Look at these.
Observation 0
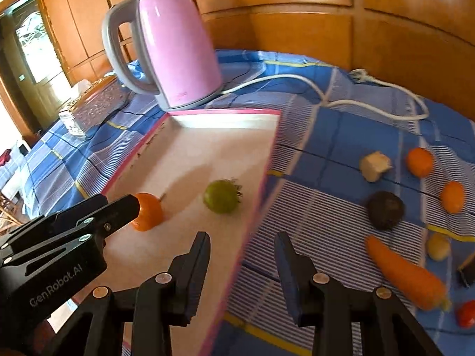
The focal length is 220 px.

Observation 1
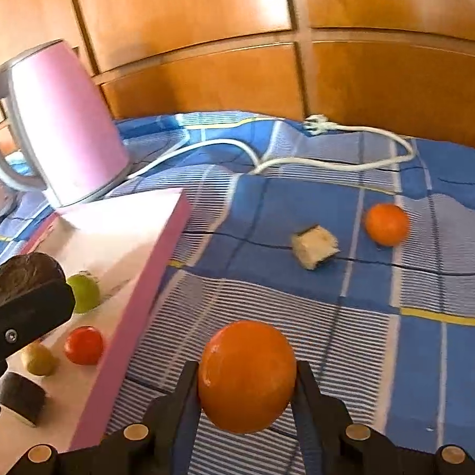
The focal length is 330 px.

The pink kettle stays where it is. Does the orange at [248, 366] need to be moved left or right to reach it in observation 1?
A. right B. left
B
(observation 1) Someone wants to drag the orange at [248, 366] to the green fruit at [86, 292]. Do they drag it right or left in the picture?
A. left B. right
A
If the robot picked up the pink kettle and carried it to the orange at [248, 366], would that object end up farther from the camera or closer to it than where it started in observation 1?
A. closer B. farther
A
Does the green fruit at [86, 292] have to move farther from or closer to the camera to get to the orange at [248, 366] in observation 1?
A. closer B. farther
A
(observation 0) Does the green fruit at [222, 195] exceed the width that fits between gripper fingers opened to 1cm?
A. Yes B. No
A
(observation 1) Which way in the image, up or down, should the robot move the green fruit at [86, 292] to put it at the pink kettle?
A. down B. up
B
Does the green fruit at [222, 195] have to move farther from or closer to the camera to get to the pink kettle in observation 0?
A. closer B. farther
B
